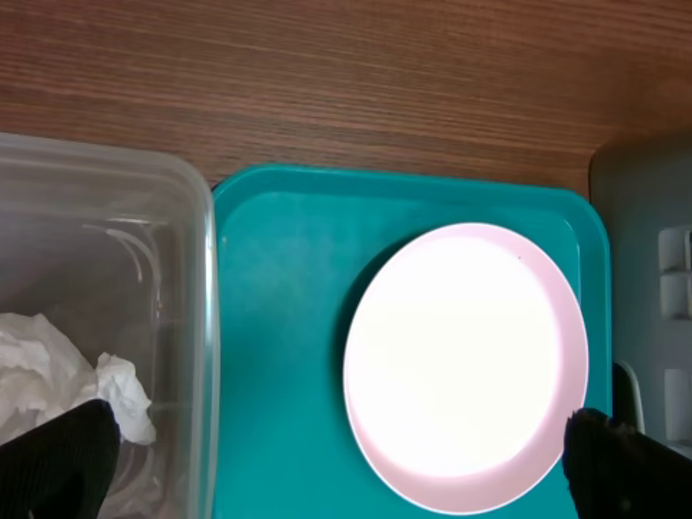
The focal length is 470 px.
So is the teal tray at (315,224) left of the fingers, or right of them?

The answer is left.

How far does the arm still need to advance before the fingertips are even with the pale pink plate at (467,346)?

0.195 m in the pointing direction.

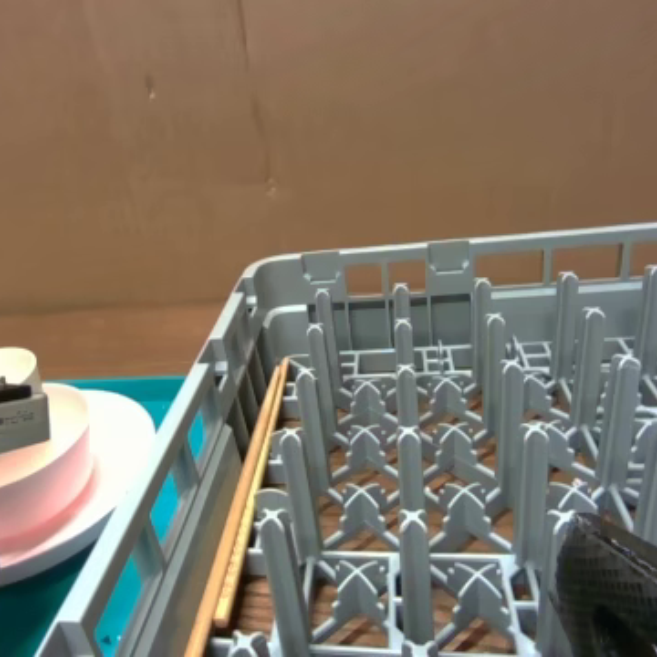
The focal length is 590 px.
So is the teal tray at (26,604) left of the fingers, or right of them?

The answer is left.

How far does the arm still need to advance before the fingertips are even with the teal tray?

0.153 m in the pointing direction.

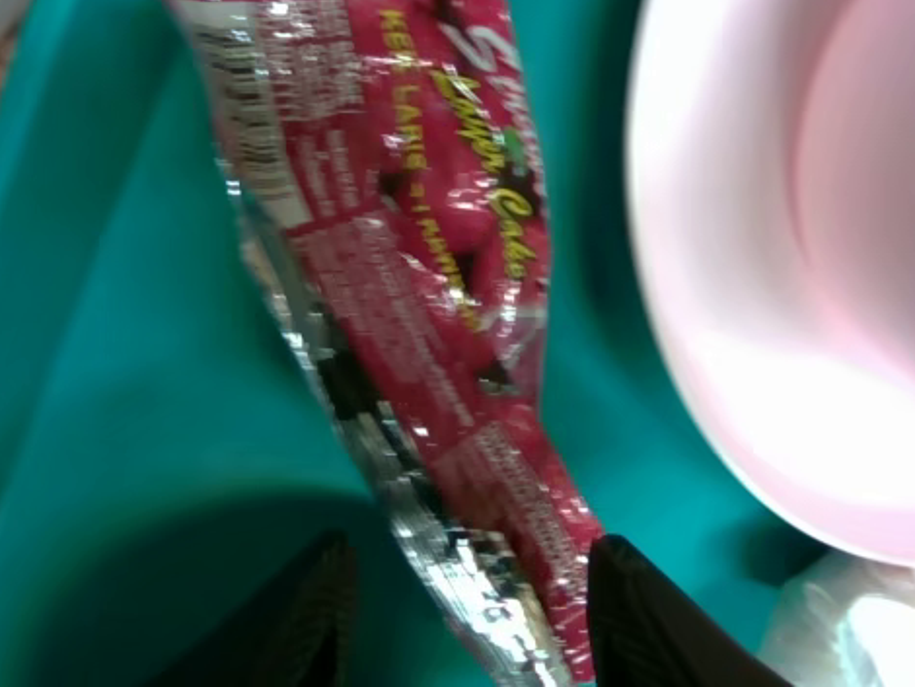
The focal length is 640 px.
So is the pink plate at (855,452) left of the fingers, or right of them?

The answer is right.

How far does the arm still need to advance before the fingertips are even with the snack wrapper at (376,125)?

0.031 m in the pointing direction.

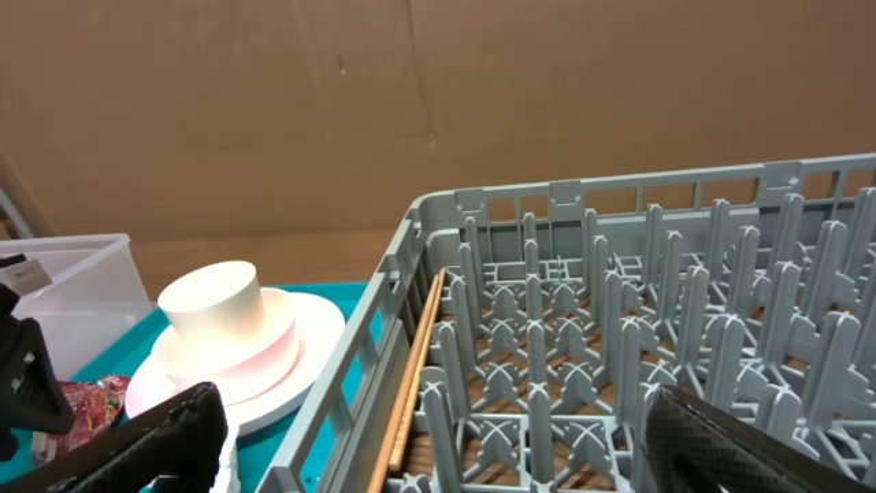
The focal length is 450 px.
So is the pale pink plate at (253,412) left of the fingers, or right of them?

The answer is left.

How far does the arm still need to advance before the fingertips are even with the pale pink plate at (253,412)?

0.176 m in the pointing direction.

